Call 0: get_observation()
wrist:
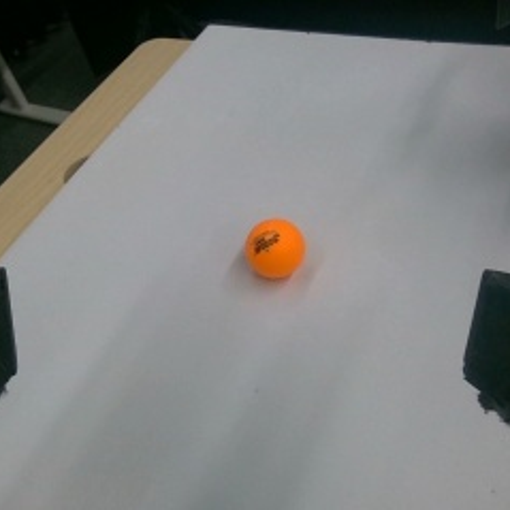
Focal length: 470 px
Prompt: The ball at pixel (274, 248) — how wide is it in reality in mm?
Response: approximately 38 millimetres

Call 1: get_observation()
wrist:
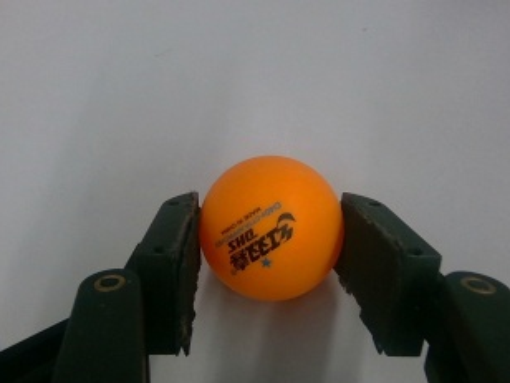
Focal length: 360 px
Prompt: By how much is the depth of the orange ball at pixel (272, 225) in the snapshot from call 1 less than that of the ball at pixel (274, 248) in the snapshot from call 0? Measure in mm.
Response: 223 millimetres

